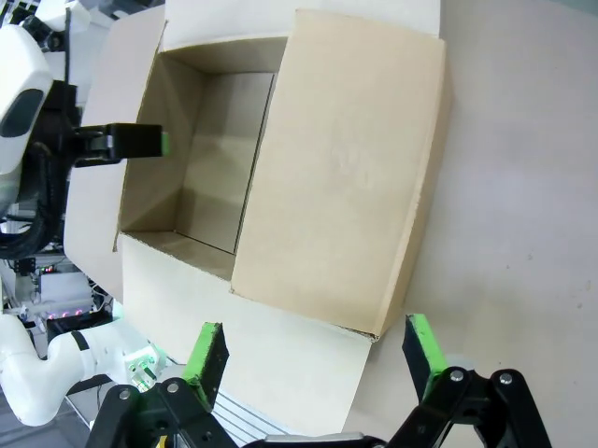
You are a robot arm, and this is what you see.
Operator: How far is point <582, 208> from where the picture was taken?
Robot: approx. 0.250 metres
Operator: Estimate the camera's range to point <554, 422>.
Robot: approx. 0.253 metres
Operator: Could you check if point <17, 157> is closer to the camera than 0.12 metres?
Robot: nope
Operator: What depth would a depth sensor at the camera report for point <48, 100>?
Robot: approx. 0.177 metres
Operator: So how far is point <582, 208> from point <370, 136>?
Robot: approx. 0.234 metres
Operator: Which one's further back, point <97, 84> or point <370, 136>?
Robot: point <97, 84>
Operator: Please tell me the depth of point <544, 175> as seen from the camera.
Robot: approx. 0.269 metres
